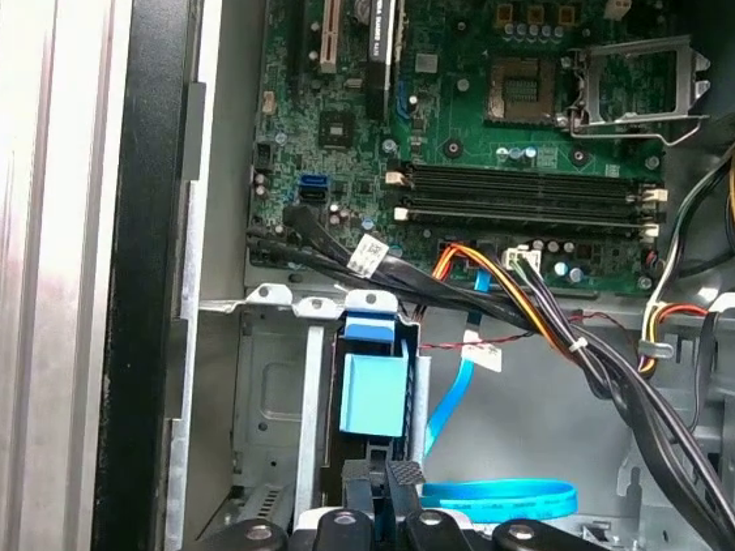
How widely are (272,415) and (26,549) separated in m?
0.19

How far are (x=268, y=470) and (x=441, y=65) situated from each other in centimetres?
27.3

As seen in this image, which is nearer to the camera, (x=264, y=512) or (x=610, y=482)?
(x=264, y=512)

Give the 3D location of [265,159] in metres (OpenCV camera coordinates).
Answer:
(-0.061, -0.069, 0.310)

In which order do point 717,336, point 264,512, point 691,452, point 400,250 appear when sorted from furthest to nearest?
point 400,250 > point 264,512 > point 717,336 > point 691,452

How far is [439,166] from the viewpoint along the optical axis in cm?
31.0

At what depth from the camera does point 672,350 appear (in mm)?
277

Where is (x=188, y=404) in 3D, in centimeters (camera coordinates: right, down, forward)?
(-5.7, 4.1, 16.3)

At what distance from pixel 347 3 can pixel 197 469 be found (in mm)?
276

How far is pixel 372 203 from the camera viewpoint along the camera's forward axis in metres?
0.32

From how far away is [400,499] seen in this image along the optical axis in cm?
13.0

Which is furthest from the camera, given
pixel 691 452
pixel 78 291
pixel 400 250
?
pixel 78 291

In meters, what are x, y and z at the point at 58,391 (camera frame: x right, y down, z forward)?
(-0.204, 0.076, 0.330)

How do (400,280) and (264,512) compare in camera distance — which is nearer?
(400,280)

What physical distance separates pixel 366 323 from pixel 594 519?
250 mm

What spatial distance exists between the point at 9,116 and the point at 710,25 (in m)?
0.43

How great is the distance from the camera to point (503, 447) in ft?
1.07

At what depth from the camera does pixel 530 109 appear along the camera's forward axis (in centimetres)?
31.5

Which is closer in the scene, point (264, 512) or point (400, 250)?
point (264, 512)

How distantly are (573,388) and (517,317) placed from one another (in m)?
0.10

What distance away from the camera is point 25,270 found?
1.093 ft

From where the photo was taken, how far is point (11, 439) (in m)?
0.33

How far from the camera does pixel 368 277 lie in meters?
0.25
